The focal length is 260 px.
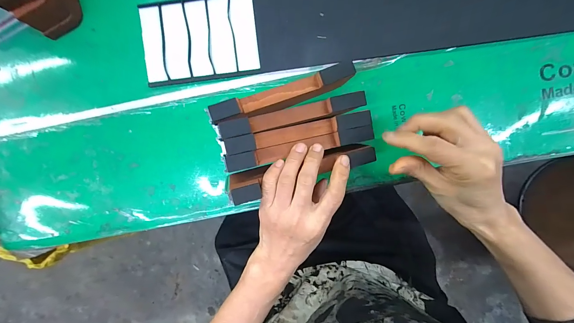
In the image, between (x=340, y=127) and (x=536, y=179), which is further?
(x=536, y=179)

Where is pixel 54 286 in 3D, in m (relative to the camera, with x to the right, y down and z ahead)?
(-0.991, 0.530, 1.095)

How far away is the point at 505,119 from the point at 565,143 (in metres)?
0.07

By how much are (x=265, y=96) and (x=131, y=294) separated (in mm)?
1164

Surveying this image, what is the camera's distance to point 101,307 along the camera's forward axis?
3.522 feet

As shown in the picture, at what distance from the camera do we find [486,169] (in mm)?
195

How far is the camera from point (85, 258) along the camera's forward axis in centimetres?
108.2

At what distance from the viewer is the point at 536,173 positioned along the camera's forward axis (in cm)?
93.1

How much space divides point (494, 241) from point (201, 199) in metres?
0.30

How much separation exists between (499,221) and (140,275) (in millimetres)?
1202

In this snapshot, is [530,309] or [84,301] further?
[84,301]

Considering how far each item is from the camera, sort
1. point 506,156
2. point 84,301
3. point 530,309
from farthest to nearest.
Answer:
point 84,301 → point 506,156 → point 530,309

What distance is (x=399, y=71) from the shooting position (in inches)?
11.93

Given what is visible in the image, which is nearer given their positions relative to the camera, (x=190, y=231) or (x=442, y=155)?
(x=442, y=155)

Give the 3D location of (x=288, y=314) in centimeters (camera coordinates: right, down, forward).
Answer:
(0.2, 18.6, 31.3)

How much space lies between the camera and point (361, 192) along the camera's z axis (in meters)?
0.43

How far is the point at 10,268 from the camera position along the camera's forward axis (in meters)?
1.05

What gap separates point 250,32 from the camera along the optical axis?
30.4 centimetres

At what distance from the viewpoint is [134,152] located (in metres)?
0.33

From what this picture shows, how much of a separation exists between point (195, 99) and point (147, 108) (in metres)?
0.06

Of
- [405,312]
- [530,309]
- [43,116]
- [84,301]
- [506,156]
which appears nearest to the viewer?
[405,312]

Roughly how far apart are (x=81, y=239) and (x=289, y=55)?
35.6 cm

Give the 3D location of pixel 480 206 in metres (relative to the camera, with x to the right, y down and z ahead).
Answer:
(0.159, 0.037, 0.212)
